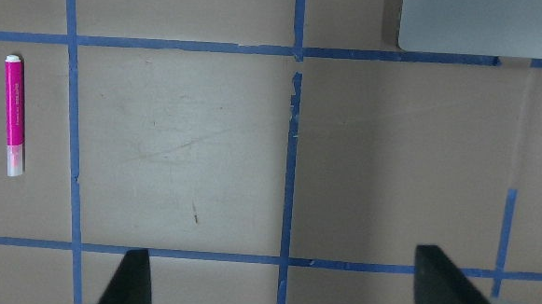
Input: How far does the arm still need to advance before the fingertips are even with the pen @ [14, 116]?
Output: 0.313 m.
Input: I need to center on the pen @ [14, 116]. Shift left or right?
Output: Left.
